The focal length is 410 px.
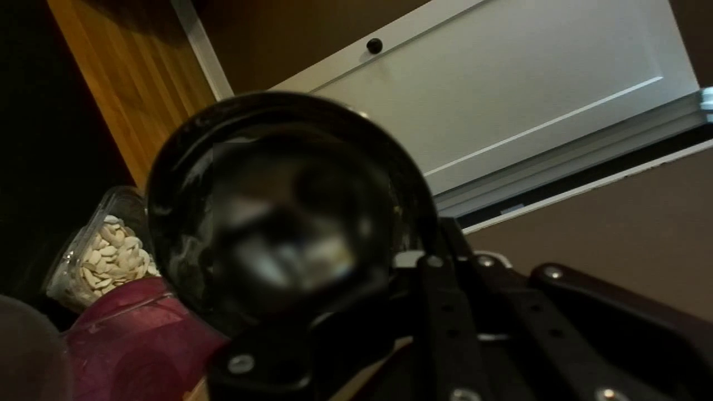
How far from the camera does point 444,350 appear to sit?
0.081 metres

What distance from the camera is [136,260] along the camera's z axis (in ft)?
1.517

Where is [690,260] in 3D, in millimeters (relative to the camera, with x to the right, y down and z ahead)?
(553, 98, 685)

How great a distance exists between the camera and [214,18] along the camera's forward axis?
243.0 centimetres

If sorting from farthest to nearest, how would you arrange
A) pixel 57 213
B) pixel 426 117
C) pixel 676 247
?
pixel 426 117 > pixel 676 247 > pixel 57 213

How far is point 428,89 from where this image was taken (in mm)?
2093

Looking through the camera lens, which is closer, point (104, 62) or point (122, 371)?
point (122, 371)

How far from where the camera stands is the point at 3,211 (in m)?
0.384

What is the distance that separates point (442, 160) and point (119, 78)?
153.2 centimetres

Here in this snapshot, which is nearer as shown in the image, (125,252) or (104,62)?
(125,252)

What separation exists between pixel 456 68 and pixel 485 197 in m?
0.733

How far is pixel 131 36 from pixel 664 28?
253.3 centimetres

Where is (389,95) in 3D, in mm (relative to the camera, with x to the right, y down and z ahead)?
(151, -534, 2041)

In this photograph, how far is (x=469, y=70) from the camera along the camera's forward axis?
2073 mm

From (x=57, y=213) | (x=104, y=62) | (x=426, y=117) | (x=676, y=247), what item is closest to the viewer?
(x=57, y=213)

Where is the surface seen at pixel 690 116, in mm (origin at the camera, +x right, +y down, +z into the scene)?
(1739, -451, 2151)

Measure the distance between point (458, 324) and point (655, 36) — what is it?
8.172 feet

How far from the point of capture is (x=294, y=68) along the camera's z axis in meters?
2.347

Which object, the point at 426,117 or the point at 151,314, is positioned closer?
the point at 151,314

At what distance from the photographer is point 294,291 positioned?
0.194 meters

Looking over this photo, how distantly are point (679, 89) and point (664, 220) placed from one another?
5.596ft

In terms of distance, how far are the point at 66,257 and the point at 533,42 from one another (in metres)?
2.144

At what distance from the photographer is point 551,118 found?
6.987 feet
